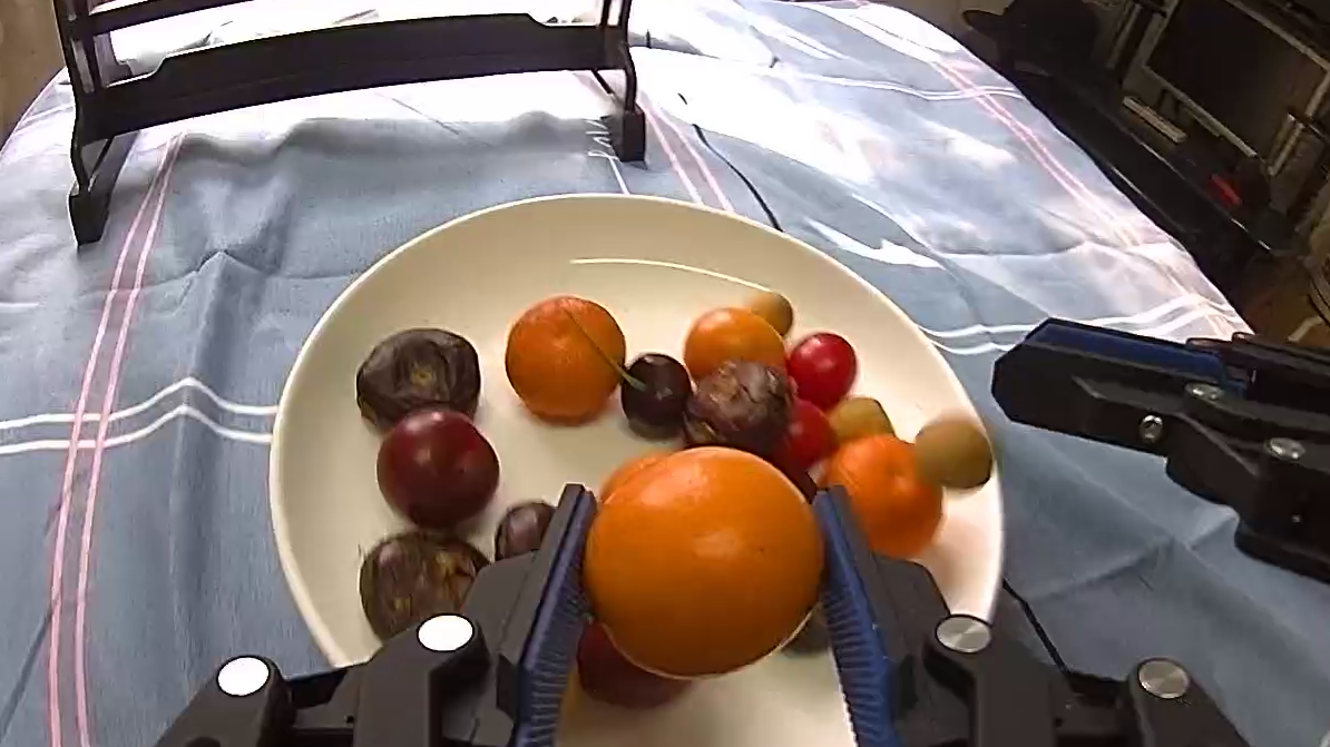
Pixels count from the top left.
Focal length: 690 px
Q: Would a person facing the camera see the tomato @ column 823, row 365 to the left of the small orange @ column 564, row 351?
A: yes
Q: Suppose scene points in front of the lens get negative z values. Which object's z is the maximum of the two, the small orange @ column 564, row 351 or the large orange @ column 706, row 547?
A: the large orange
